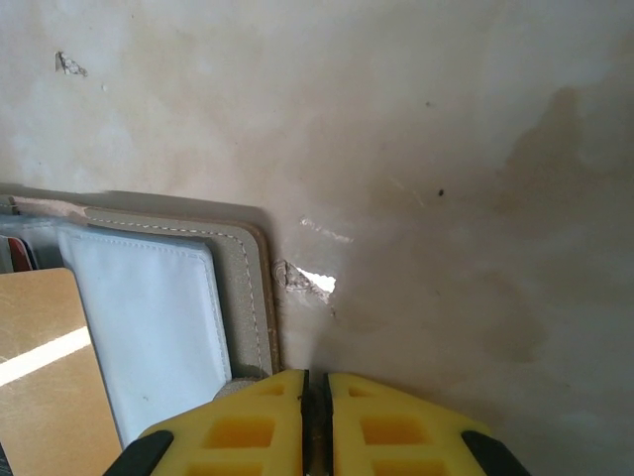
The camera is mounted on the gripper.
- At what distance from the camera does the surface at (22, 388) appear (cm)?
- 11 cm or so.
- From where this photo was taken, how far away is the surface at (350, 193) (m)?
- About 0.07 m.
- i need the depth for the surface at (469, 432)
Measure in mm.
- Maybe 64 mm.
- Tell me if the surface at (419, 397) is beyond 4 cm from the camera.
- Yes
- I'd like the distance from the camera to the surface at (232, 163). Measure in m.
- Around 0.09 m.
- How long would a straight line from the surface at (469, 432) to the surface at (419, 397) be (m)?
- Best guess: 0.02 m.
